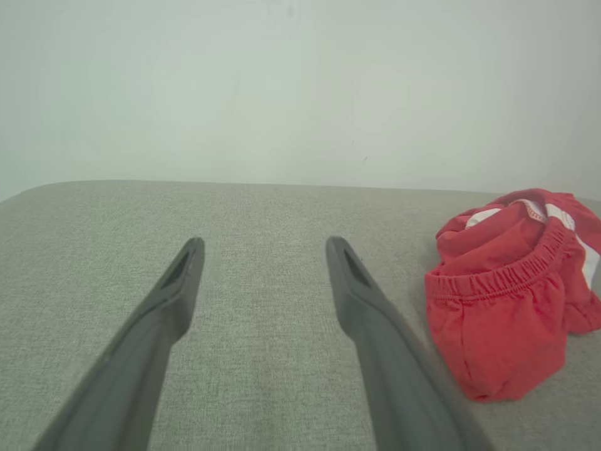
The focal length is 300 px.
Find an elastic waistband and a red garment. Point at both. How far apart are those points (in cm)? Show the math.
Elastic waistband: at (474, 287), depth ≈ 20.5 cm
Red garment: at (513, 298), depth ≈ 19.5 cm
Offset across the image ≈ 2.0 cm
Depth offset = 20.5 - 19.5 = 1.0 cm
Straight-line distance = √(offset across the image² + depth offset²) = √(2.0² + 1.0²) = 2.2 cm
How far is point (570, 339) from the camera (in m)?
0.226
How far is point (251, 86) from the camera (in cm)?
54.5
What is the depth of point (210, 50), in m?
0.514
